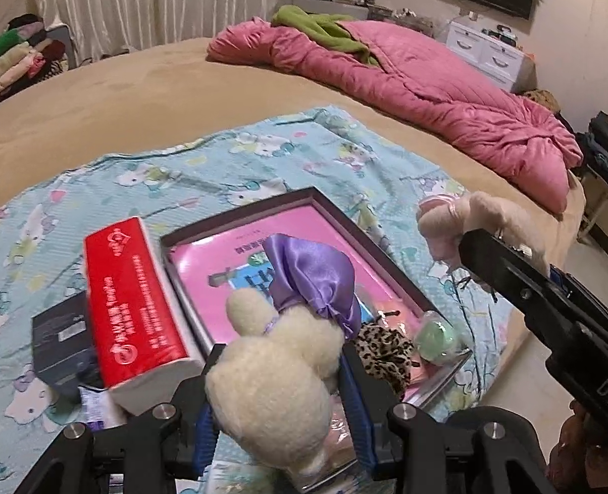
1. Taking 300mm as the threshold, is the purple satin bow seen at [314, 283] beyond it from the camera? True or false?
false
2. Give the pixel coordinates of a cream plush toy.
[274, 374]
3. Would you say pixel [412, 181] lies more than 1000mm from where the camera is? True or false?
false
4. Where in the image do you see the leopard-print scrunchie, and how far from the camera (in millimeters)?
[383, 354], 265mm
5. Find a red box and give the pixel.
[133, 303]
